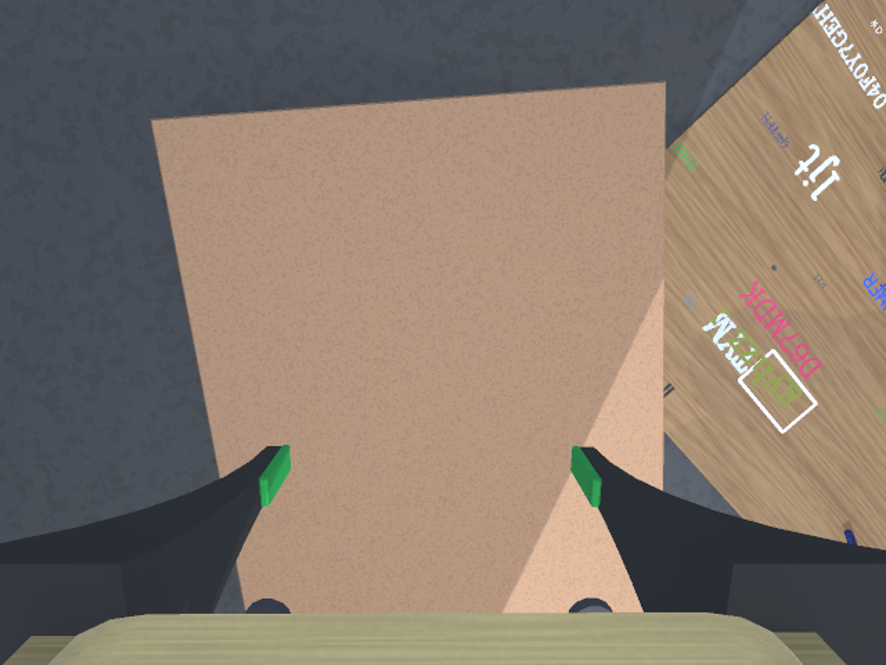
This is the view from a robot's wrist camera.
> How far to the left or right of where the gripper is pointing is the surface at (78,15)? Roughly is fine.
Estimate: 14 cm left.
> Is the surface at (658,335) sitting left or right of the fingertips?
Right, as far as I can tell.
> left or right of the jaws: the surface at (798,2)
Hmm, right.
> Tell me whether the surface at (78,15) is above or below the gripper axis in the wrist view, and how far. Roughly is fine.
14 cm up.
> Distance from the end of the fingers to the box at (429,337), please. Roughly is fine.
Something like 8 cm.
